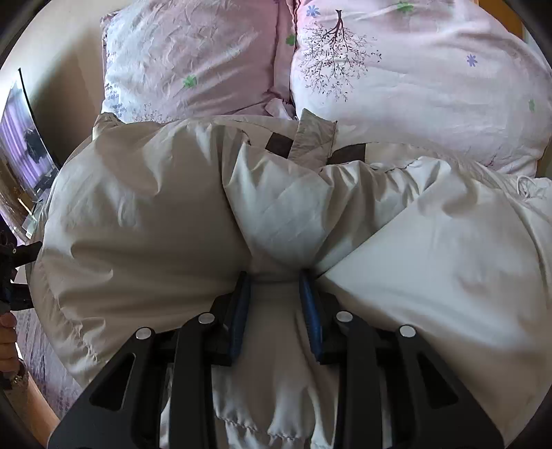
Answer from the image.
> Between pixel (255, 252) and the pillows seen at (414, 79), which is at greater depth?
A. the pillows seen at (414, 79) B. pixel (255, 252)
A.
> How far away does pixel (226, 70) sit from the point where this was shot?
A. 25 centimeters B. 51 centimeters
A.
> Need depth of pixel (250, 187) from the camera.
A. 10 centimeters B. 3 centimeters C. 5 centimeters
A.
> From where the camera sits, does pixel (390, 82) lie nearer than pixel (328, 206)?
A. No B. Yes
A.
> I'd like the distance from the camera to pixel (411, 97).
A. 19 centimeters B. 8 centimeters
A.
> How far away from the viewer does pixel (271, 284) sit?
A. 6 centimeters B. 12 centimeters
B.
